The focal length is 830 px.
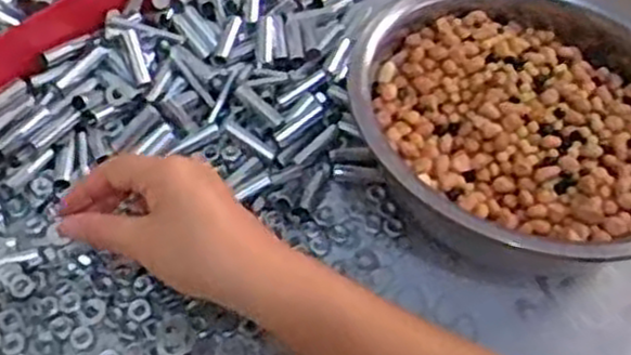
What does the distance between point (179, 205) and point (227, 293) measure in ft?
0.174

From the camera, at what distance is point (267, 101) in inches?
22.49

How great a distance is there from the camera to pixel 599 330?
0.509 meters

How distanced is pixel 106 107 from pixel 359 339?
244 mm

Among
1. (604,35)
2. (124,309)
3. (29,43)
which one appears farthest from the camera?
(604,35)

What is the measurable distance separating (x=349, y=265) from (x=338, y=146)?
0.091 metres

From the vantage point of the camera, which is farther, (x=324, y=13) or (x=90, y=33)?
(x=324, y=13)

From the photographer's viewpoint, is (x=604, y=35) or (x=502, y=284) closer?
(x=502, y=284)

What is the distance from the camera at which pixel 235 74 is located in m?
0.576

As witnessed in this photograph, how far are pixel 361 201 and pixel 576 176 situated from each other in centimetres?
13.6

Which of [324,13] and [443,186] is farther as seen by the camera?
[324,13]

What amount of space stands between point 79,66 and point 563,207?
1.070ft

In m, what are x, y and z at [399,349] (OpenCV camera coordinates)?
(0.042, 0.085, 0.413)

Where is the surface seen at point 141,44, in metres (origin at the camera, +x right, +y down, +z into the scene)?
(-0.121, -0.093, 0.573)

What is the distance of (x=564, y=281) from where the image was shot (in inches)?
20.62

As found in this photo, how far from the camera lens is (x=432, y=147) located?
517 millimetres

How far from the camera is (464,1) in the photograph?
1.962 feet

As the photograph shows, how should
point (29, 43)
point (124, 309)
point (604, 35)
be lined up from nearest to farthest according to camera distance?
point (124, 309)
point (29, 43)
point (604, 35)

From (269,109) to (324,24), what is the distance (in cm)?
9.6

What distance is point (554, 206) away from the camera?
494 millimetres

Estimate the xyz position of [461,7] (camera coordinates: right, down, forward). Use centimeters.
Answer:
(10.5, -12.3, 59.5)

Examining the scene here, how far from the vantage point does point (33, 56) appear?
53.6cm

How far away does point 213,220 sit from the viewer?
43.4 centimetres
